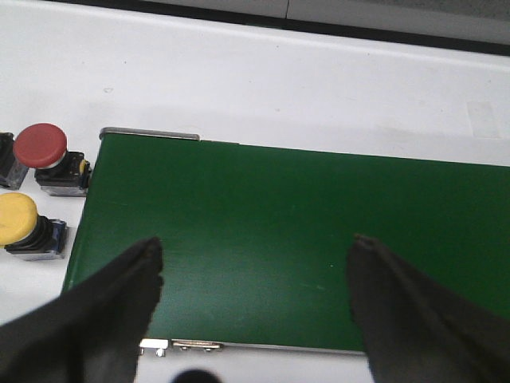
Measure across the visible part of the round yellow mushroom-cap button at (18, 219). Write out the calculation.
Real size ≈ 3.3 cm
Edges: (18, 193), (18, 240)
Size in the image = 240 - 193 = 47 px
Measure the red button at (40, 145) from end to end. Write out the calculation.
Real size ≈ 3.6 cm
Edges: (23, 163), (58, 127)
Size in the image = sqrt((58 - 23)^2 + (163 - 127)^2) = 50 px
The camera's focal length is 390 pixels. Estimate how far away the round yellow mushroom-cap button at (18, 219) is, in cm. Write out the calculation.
Distance = focal length * real size / size in the image = 390 * 3.3 / 47 = 27.4 cm
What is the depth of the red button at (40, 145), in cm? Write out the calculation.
Distance = focal length * real size / size in the image = 390 * 3.6 / 50 = 28.1 cm
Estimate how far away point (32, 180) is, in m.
0.362
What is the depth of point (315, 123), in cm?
41.5
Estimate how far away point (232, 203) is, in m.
0.298
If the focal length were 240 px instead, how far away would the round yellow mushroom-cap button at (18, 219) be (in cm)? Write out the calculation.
Distance = focal length * real size / size in the image = 240 * 3.3 / 47 = 16.9 cm
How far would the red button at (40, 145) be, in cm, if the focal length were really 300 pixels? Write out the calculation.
Distance = focal length * real size / size in the image = 300 * 3.6 / 50 = 21.6 cm
